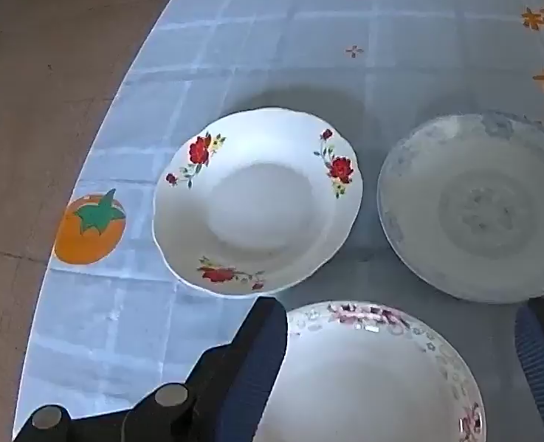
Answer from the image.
Input: the depth at point (489, 170)? Round it.
Output: 14 in from the camera.
Input: Does the camera see point (310, 35) at a greater distance than point (413, 387)?
Output: yes
Input: How far would I have to move to get from point (38, 274) to point (489, 170) in a straight line? Round it.
Output: 61 in or so.
